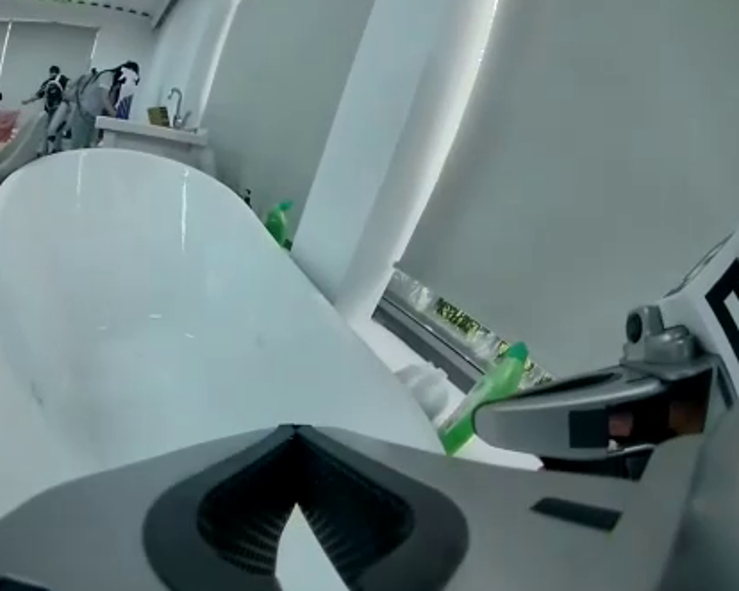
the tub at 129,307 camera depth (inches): 24.1
